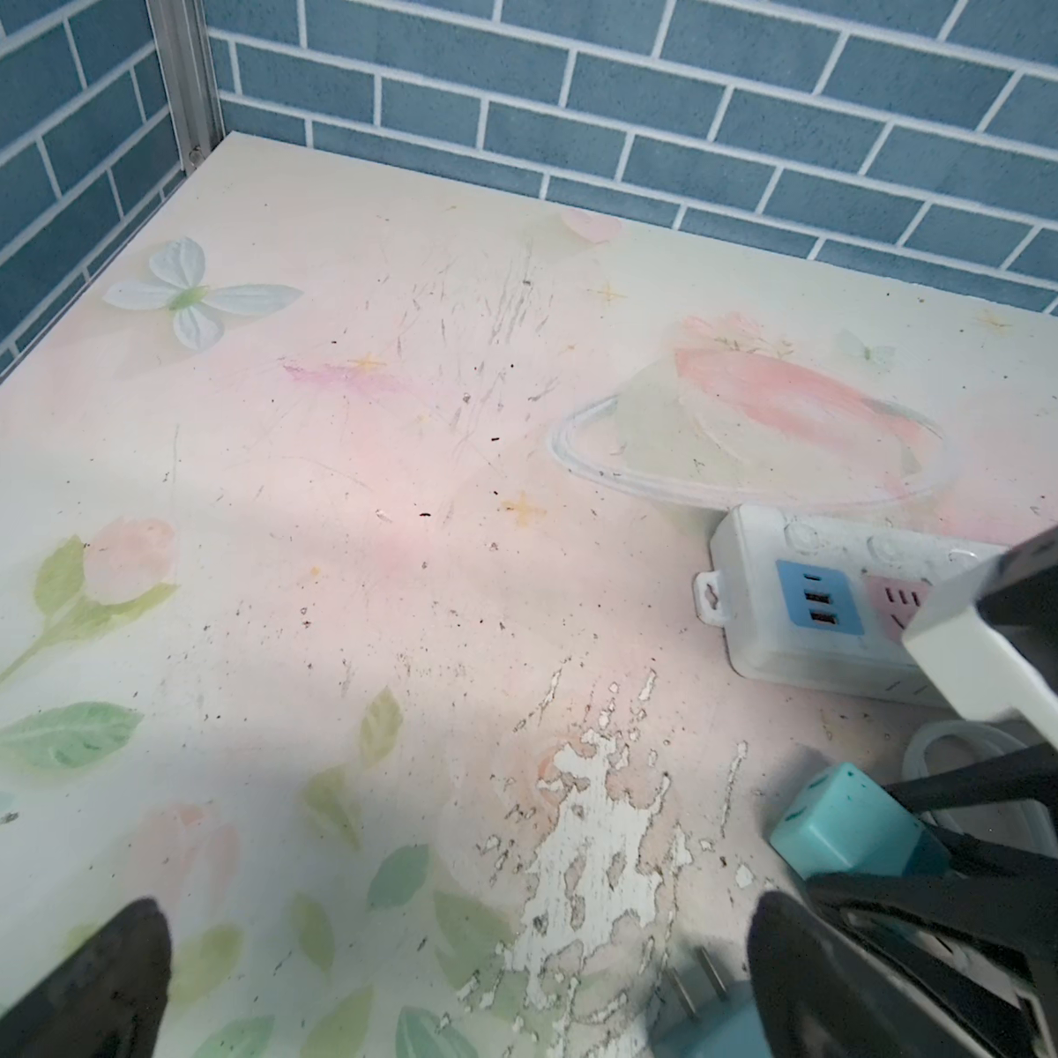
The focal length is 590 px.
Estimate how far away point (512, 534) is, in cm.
30.8
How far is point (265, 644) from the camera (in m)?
0.259
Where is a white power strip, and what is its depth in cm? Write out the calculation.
Location: (814, 589)
Edge pixels: (827, 690), (856, 522)
Apparent span = √((856 - 827)² + (690 - 522)²) = 170 px
True span ≈ 8.3 cm
Depth = focal length × true span / apparent span = 590 × 8.3 / 170 = 28.8 cm
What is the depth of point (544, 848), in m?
0.226
